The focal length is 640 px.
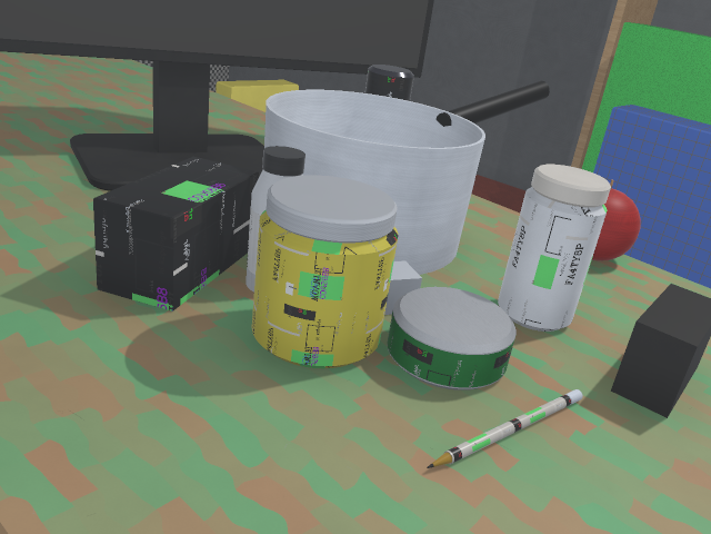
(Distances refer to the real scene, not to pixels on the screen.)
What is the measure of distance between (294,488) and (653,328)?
24.8cm

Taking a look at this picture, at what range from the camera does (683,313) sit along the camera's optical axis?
0.43m

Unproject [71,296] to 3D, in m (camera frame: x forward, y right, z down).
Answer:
(0.458, -0.197, 0.020)

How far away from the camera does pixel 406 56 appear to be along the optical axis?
2.693 feet

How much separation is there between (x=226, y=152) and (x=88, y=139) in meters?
0.15

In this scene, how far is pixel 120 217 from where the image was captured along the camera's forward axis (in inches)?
17.27

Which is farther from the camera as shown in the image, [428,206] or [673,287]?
[428,206]

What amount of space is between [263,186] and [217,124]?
0.50 metres

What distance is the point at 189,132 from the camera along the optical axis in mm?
742

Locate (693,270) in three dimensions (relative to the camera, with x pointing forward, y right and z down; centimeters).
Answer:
(175.0, 94.9, 1.1)

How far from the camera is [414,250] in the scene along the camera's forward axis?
547 millimetres

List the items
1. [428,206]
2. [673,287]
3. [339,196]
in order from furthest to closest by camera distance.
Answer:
[428,206]
[673,287]
[339,196]

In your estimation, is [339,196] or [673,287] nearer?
[339,196]

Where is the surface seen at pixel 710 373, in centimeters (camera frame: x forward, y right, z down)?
(47.4, 27.0, 8.1)

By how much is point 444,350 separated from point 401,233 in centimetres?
15.8

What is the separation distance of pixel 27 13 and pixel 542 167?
489 mm

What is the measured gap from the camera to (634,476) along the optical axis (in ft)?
1.18

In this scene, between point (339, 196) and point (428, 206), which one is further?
point (428, 206)

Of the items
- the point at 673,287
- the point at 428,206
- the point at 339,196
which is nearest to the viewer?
the point at 339,196

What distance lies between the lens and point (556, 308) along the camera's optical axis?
48.4 cm

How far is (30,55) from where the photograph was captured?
1158 mm

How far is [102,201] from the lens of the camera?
0.44 m

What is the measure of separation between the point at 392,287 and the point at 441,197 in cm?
10.1
